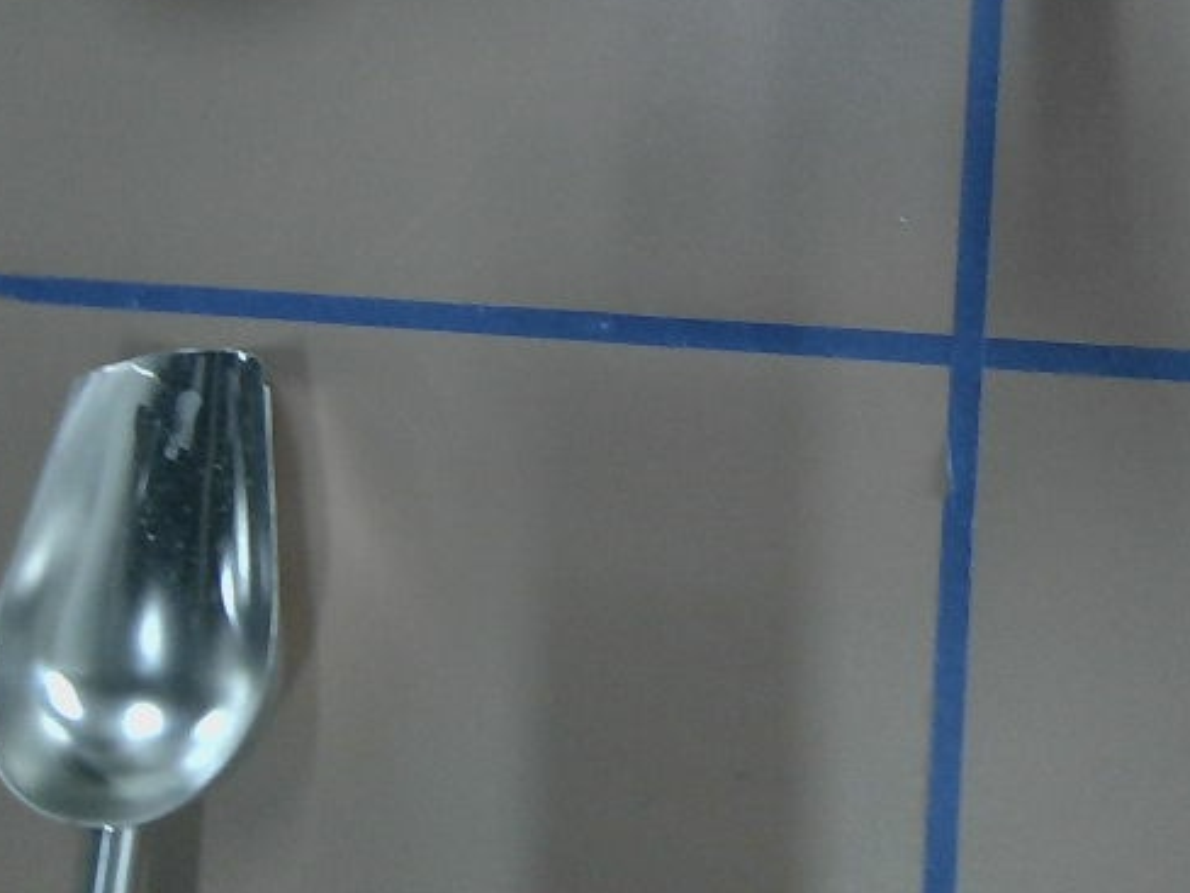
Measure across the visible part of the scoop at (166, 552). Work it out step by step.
Real span ≈ 15.3 cm
Opposite edges: (68, 820), (239, 354)
Apparent span = sqrt((239 - 68)^2 + (820 - 354)^2) = 496 px
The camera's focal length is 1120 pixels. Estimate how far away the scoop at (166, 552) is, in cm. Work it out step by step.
Depth = focal length * real span / apparent span = 1120 * 15.3 / 496 = 34.5 cm
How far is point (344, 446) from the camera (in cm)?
38.5
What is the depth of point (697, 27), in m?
0.381
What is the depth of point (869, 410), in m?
0.362
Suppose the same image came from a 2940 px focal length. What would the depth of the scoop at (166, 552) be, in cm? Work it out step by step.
Depth = focal length * real span / apparent span = 2940 * 15.3 / 496 = 90.7 cm
